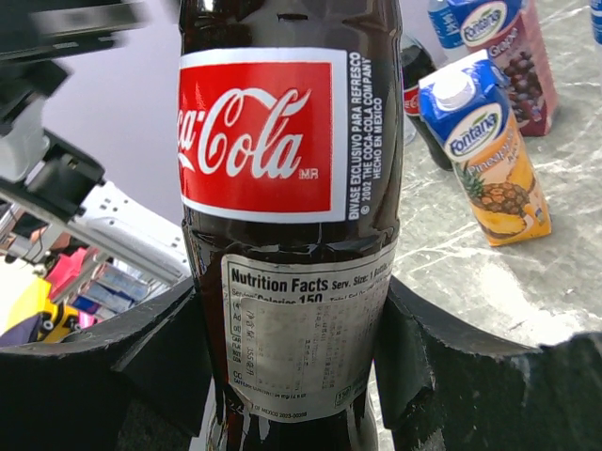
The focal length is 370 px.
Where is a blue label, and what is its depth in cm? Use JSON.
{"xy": [446, 25], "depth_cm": 56.9}
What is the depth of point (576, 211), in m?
0.432
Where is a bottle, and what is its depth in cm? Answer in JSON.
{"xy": [292, 119], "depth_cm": 7.4}
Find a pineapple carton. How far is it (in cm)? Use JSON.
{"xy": [467, 112], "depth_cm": 32.4}
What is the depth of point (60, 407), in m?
0.055
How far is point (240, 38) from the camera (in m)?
0.073
